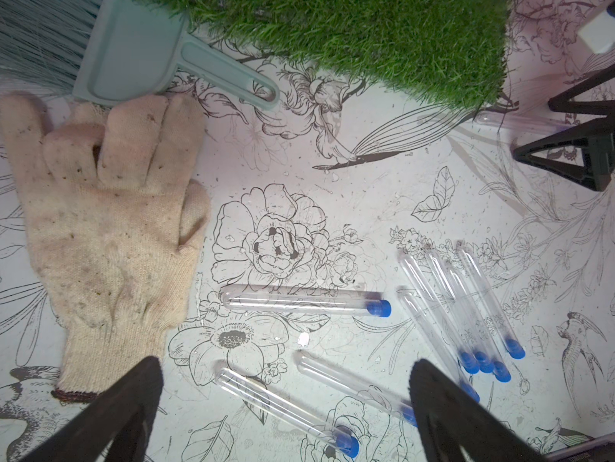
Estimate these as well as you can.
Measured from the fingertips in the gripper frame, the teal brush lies 12 centimetres left, 11 centimetres up and 15 centimetres forward.
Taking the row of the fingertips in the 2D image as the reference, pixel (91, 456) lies below it.
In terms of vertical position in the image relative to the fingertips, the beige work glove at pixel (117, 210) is further up.
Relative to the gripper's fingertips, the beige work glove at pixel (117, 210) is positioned 12 centimetres left, 2 centimetres up and 10 centimetres forward.
